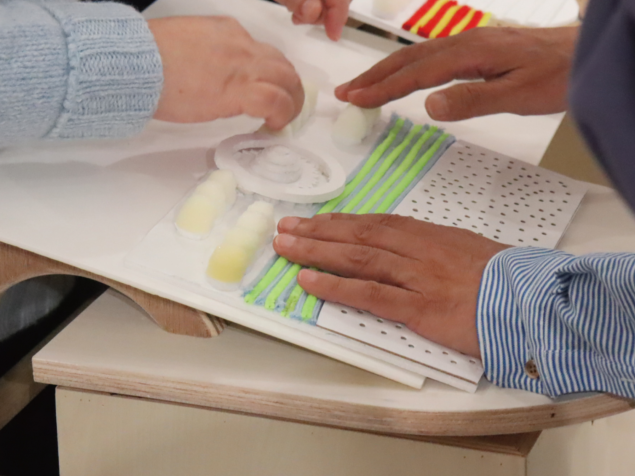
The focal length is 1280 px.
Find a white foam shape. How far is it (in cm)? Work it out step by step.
Position in the image: (299, 190)
Opposite edges: (215, 152), (343, 186)
Apparent size = sqrt((343 - 215)^2 + (186 - 152)^2) = 132 px
Physical size: about 10.1 cm
Distance from the camera = focal length * physical size / apparent size = 1280 * 10.1 / 132 = 97.9 cm
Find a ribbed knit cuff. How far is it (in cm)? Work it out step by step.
Position in the image: (106, 71)
Opposite edges: (103, 2), (109, 136)
Apparent size = sqrt((109 - 103)^2 + (136 - 2)^2) = 134 px
Physical size: about 9.7 cm
Distance from the camera = focal length * physical size / apparent size = 1280 * 9.7 / 134 = 92.7 cm
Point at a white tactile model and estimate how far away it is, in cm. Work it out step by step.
Position in the image: (368, 188)
Opposite edges: (127, 258), (580, 198)
Apparent size = sqrt((580 - 127)^2 + (258 - 198)^2) = 457 px
Physical size: about 34.4 cm
Distance from the camera = focal length * physical size / apparent size = 1280 * 34.4 / 457 = 96.4 cm
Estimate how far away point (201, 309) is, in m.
0.88
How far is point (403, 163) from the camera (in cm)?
101.5
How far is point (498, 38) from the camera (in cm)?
105.3
